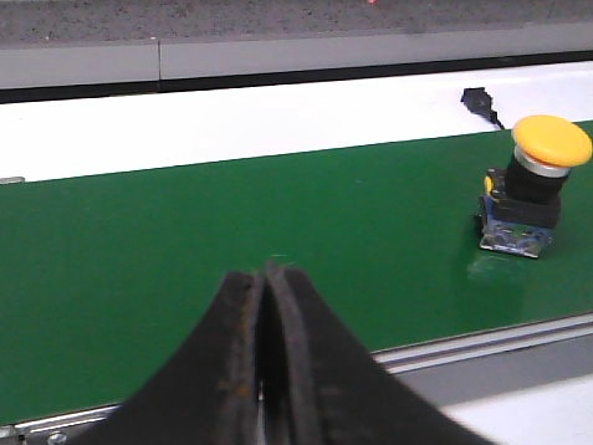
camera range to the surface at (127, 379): 11.0 inches.
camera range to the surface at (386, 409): 2.7 inches.
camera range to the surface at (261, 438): 11.2 inches.
